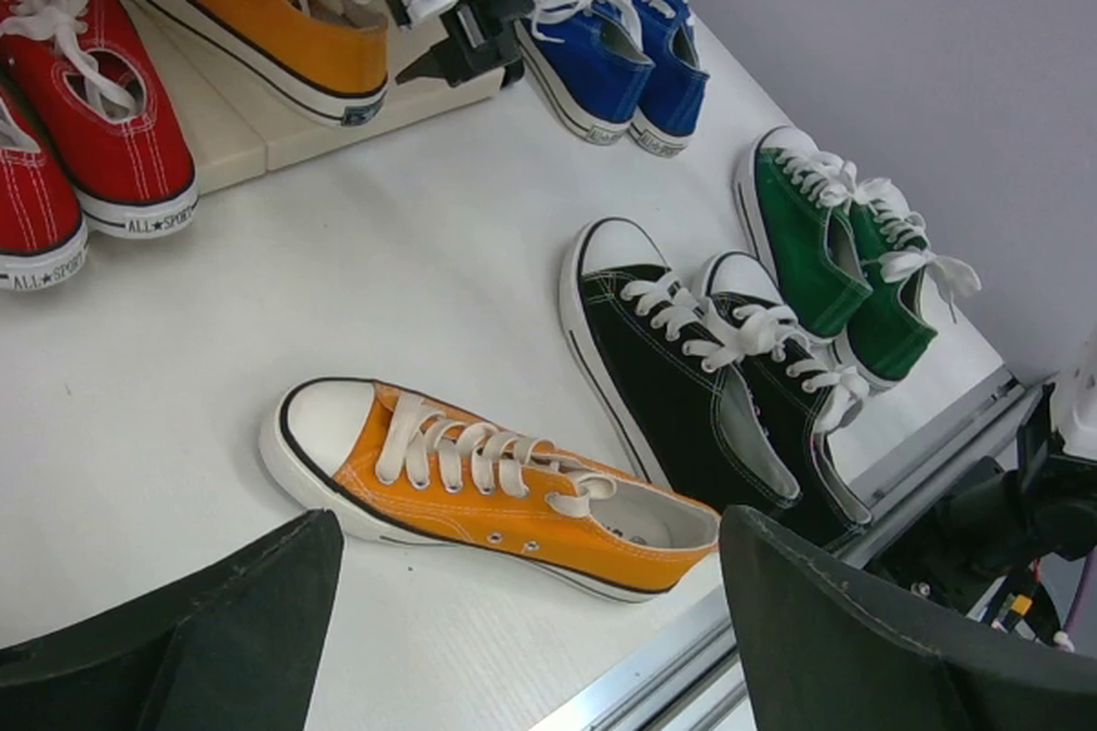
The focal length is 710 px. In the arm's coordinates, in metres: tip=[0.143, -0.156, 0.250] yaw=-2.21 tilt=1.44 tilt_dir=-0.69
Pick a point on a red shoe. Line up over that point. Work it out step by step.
Red shoe: at (70, 51)
Going straight down, the gripper lands at: (355, 721)
Gap right in the image ~ -0.201 m
Gap up in the image ~ 0.294 m
Image right, in the arm's axes = (cos(yaw), sin(yaw)) = (cos(-2.21), sin(-2.21)) = (-0.597, -0.803)
Image up, in the arm's axes = (-sin(yaw), cos(yaw)) = (0.803, -0.597)
Move = gap right * image right + gap up * image up = -0.201 * (-0.597, -0.803) + 0.294 * (0.803, -0.597) = (0.356, -0.014) m
Goal = tip + move = (0.143, -0.156) + (0.356, -0.014) = (0.499, -0.170) m
Distance to move = sqrt(0.356**2 + (-0.014)**2) = 0.356 m
Already lined up (within 0.02 m)? 0.356 >= 0.02, so no
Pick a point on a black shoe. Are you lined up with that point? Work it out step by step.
Black shoe: at (678, 401)
Going straight down, the gripper lands at: (355, 721)
Gap right in the image ~ 0.166 m
Gap up in the image ~ 0.191 m
Image right, in the arm's axes = (cos(yaw), sin(yaw)) = (cos(-2.21), sin(-2.21)) = (-0.597, -0.803)
Image up, in the arm's axes = (-sin(yaw), cos(yaw)) = (0.803, -0.597)
Move = gap right * image right + gap up * image up = 0.166 * (-0.597, -0.803) + 0.191 * (0.803, -0.597) = (0.054, -0.247) m
Goal = tip + move = (0.143, -0.156) + (0.054, -0.247) = (0.197, -0.403) m
Distance to move = sqrt(0.054**2 + (-0.247)**2) = 0.253 m
Lined up (within 0.02 m)? 0.253 >= 0.02, so no
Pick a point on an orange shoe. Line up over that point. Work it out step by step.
Orange shoe: at (410, 469)
Going straight down, the gripper lands at: (355, 721)
Gap right in the image ~ 0.005 m
Gap up in the image ~ 0.111 m
Image right, in the arm's axes = (cos(yaw), sin(yaw)) = (cos(-2.21), sin(-2.21)) = (-0.597, -0.803)
Image up, in the arm's axes = (-sin(yaw), cos(yaw)) = (0.803, -0.597)
Move = gap right * image right + gap up * image up = 0.005 * (-0.597, -0.803) + 0.111 * (0.803, -0.597) = (0.086, -0.070) m
Goal = tip + move = (0.143, -0.156) + (0.086, -0.070) = (0.229, -0.226) m
Distance to move = sqrt(0.086**2 + (-0.070)**2) = 0.111 m
Already lined up (within 0.02 m)? 0.111 >= 0.02, so no
